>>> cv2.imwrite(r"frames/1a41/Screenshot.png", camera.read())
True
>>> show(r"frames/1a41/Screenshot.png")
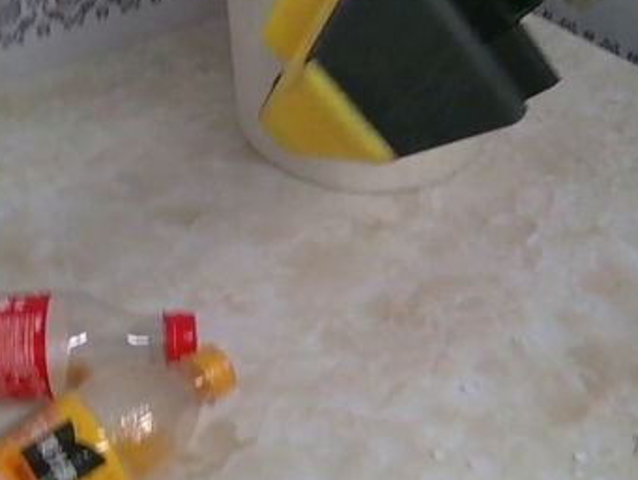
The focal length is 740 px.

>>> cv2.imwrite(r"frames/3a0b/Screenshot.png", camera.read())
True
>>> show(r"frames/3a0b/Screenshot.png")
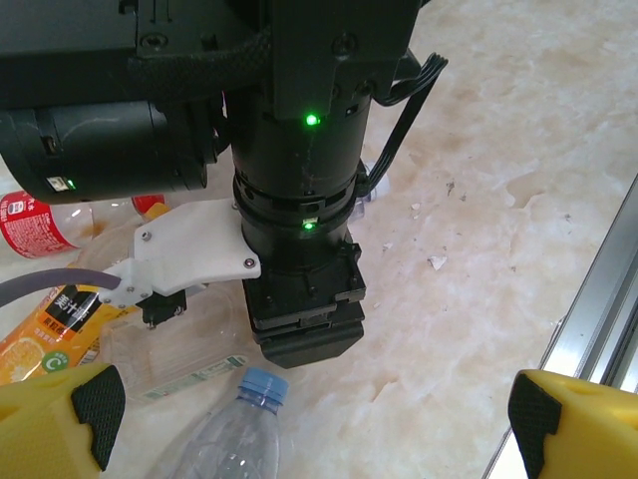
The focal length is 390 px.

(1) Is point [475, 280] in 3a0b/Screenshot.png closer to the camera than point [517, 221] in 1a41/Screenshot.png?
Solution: yep
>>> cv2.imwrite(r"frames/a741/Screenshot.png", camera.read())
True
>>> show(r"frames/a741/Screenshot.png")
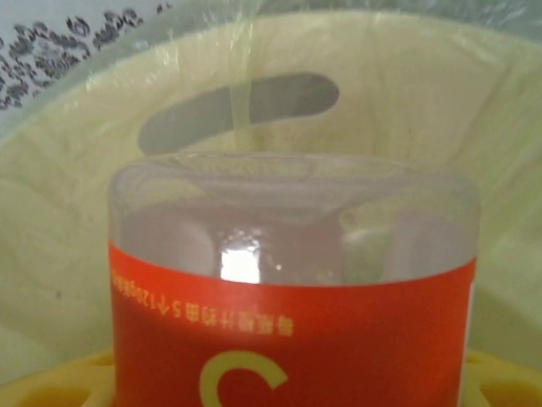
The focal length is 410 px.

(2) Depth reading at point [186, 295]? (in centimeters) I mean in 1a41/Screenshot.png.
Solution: 49.7
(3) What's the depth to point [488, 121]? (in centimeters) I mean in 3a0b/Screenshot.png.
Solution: 39.4
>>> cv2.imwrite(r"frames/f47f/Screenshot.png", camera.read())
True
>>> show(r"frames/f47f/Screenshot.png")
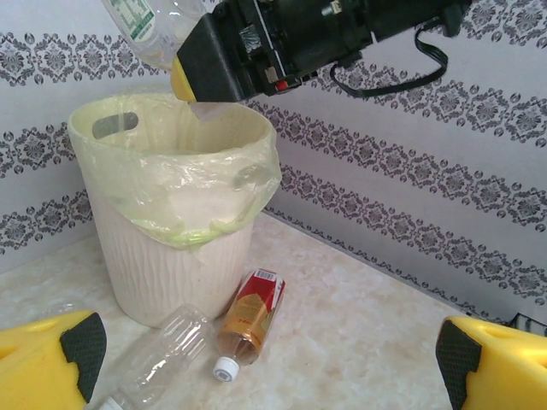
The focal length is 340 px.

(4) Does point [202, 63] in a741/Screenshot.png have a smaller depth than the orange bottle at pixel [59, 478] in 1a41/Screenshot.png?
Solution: yep
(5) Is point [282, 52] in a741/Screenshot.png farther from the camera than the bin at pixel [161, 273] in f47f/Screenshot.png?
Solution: nope
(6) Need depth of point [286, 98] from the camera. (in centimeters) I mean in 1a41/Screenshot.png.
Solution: 19.3
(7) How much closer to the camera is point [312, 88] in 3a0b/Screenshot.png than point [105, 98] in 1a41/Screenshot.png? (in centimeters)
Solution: 55.6
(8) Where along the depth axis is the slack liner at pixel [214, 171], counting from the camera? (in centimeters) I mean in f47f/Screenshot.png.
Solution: 36.0
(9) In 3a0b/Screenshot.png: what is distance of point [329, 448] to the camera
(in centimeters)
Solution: 27.0
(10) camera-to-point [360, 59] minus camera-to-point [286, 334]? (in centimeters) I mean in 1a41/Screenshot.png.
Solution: -30.1
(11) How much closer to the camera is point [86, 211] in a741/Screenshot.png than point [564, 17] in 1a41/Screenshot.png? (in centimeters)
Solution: 72.2
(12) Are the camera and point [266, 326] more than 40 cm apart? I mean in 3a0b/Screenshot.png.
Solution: nope
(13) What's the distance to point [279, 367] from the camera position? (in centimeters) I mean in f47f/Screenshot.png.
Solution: 48.3
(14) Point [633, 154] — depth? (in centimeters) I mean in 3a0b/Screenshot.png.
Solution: 35.7
